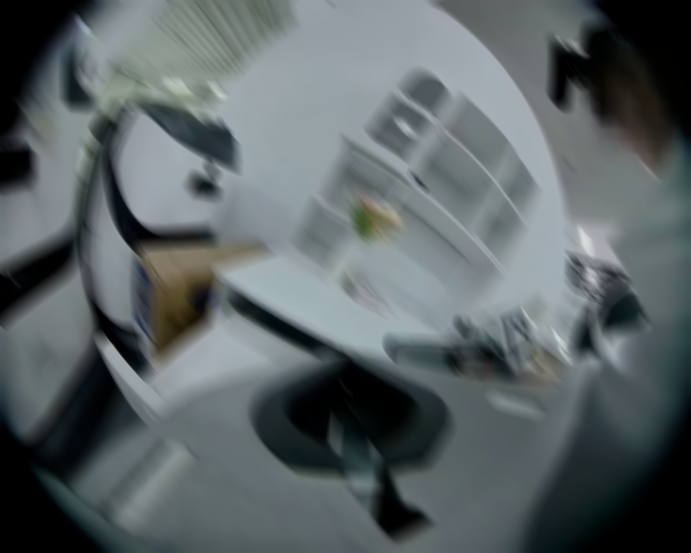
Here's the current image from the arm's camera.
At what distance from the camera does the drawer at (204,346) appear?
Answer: 295 millimetres
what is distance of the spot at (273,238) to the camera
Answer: 908 millimetres
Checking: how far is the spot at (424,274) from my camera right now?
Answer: 958 millimetres
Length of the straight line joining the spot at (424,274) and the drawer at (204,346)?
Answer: 1074 millimetres
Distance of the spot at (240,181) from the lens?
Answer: 818 millimetres
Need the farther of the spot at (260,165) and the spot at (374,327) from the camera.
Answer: the spot at (260,165)
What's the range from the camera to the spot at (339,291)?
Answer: 635 millimetres
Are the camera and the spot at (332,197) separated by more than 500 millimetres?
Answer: yes
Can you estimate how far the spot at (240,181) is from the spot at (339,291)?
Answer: 903 millimetres
